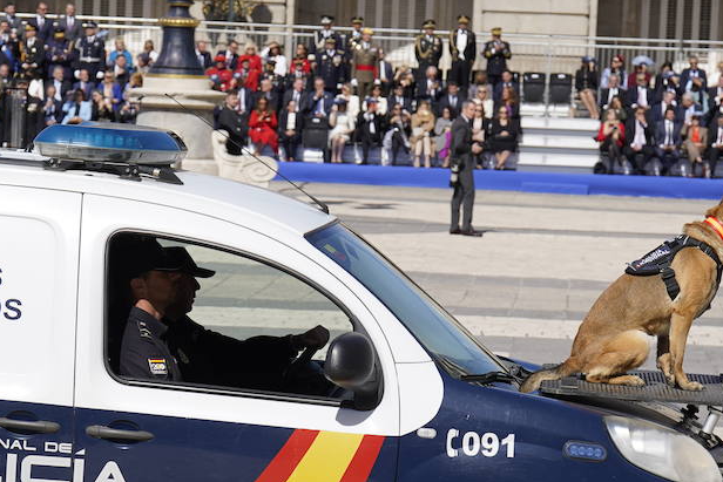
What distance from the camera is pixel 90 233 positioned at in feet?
24.1

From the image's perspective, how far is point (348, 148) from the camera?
129ft

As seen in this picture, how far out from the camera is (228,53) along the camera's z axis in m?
40.3

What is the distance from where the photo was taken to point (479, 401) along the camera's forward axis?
727 cm

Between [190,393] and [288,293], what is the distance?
105 inches

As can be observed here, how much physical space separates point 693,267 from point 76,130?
95.4 inches

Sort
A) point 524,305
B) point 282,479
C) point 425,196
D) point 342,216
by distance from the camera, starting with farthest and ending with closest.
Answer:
1. point 425,196
2. point 342,216
3. point 524,305
4. point 282,479

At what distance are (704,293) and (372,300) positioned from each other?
5.55 ft

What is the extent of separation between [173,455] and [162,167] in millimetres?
1184

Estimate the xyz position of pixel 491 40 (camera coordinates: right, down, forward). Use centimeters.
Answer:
(235, -363, 4025)

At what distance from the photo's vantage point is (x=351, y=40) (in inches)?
1607

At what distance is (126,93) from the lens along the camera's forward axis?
34.9 metres

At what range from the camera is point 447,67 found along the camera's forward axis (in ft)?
132

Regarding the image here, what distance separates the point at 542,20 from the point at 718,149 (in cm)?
611

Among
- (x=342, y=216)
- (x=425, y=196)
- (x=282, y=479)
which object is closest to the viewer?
(x=282, y=479)

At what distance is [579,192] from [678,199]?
5.79 ft

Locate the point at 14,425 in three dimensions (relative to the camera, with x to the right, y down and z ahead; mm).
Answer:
(-1140, 605, 7245)

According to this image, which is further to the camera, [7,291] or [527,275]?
[527,275]

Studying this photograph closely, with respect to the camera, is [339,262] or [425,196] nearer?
[339,262]

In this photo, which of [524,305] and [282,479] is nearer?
[282,479]

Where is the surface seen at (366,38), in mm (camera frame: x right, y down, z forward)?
(97, -3744, 41049)

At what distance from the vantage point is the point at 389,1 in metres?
47.9

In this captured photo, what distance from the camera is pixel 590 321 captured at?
323 inches
